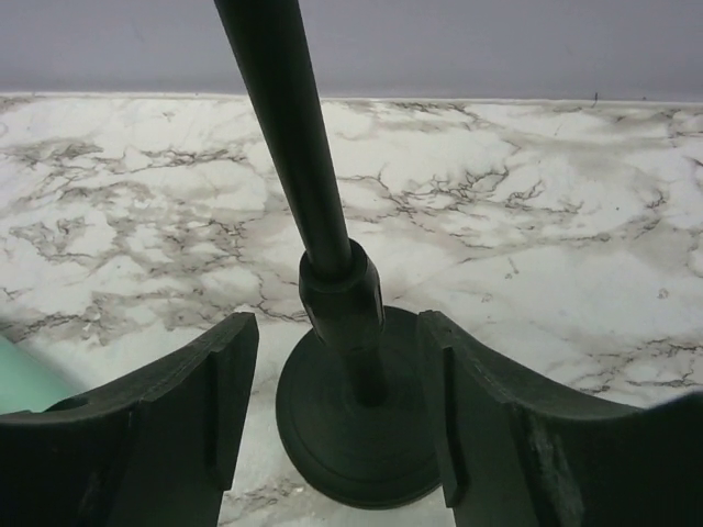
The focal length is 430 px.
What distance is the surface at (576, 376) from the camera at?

238 millimeters

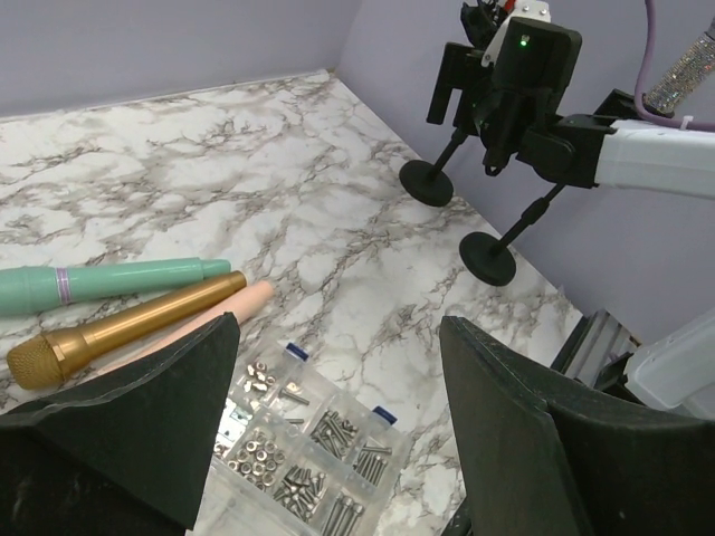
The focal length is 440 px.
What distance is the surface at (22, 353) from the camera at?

366 millimeters

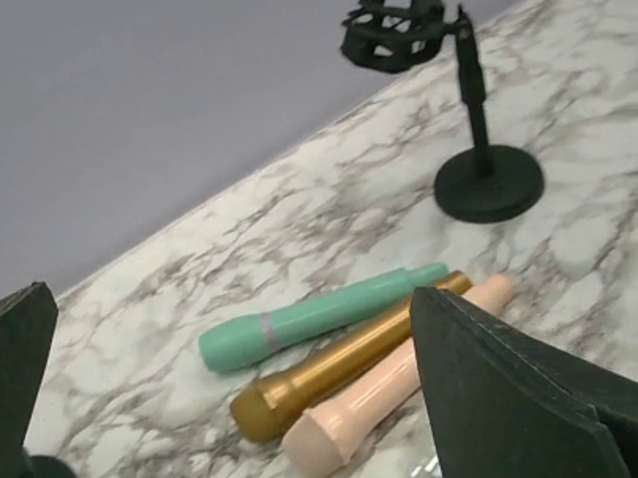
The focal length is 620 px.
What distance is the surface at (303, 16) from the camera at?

759 millimeters

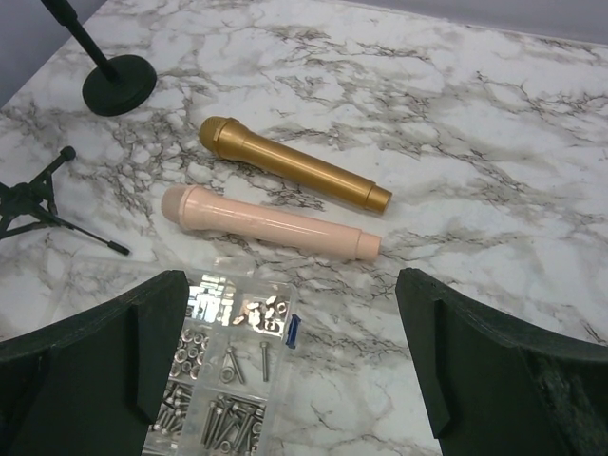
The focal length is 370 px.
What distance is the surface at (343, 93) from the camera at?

475 millimeters

